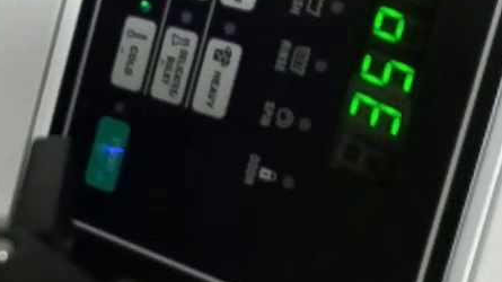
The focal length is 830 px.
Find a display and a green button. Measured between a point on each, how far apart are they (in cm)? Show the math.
Display: at (402, 26), depth: about 23.3 cm
Green button: at (106, 153), depth: about 27.3 cm
Gap in the image plane: about 9.3 cm
Depth gap = 27.3 - 23.3 = 4.0 cm
Total distance = sqrt(gap in the image plane^2 + depth gap^2) = sqrt(9.3^2 + 4.0^2) = 10.1 cm
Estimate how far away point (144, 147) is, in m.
0.267
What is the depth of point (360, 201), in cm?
23.5
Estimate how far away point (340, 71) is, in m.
0.240
